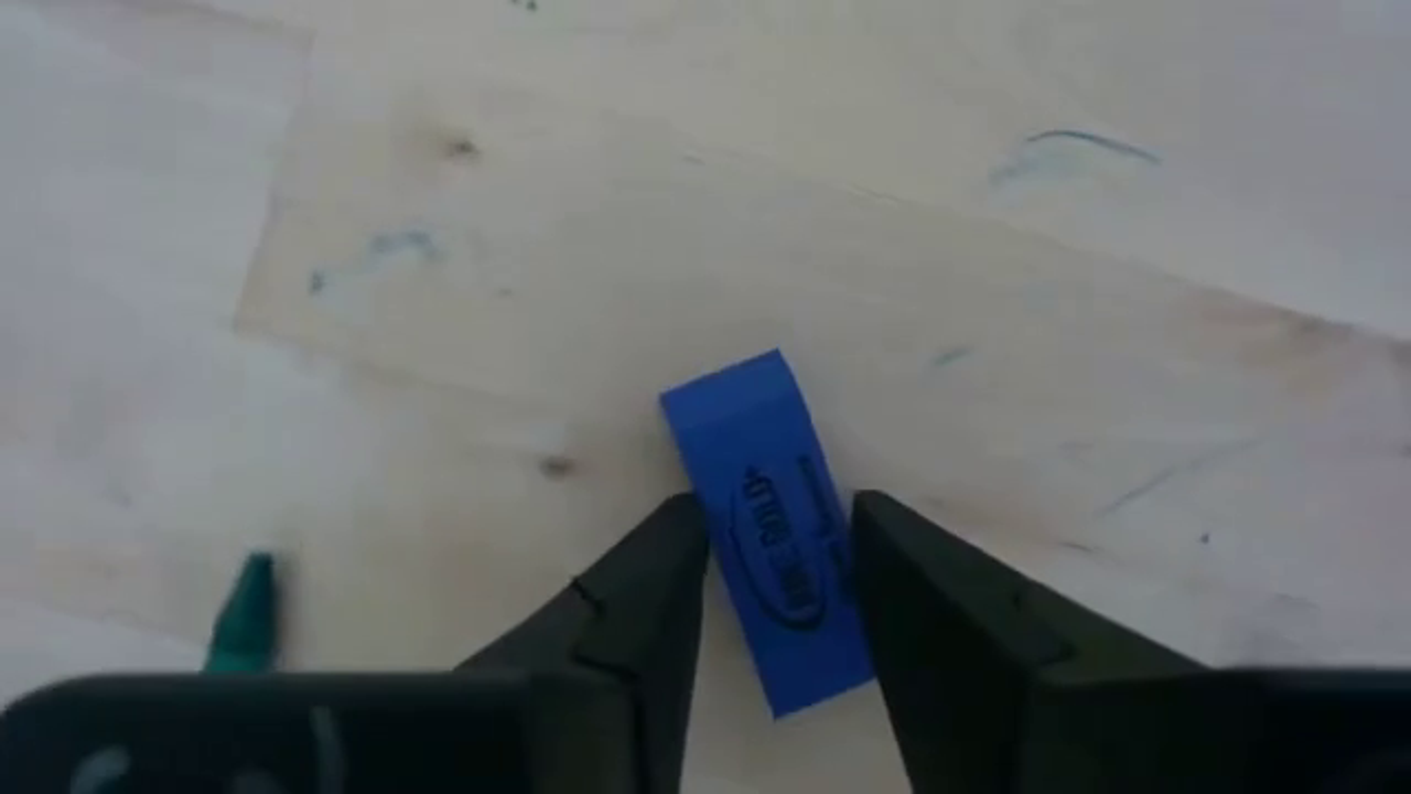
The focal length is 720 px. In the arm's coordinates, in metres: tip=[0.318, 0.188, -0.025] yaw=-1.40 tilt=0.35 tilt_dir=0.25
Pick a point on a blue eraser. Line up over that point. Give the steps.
Blue eraser: at (759, 512)
Where the gripper would land: (777, 528)
Error right in the picture ≈ -0.004 m
Error up in the picture ≈ 0.006 m
Picture right, in the arm's axes = (cos(yaw), sin(yaw)) = (cos(-1.40), sin(-1.40)) = (0.170, -0.985)
Picture up, in the arm's axes = (-sin(yaw), cos(yaw)) = (0.985, 0.170)
Move = error right · picture right + error up · picture up = -0.004 · (0.170, -0.985) + 0.006 · (0.985, 0.170) = (0.005, 0.005) m
New position = tip + move = (0.318, 0.188) + (0.005, 0.005) = (0.323, 0.193) m
Length of the move = √(0.005² + 0.005²) = 0.007 m
Lined up to begin with (within 0.02 m)? 0.007 < 0.02, so yes
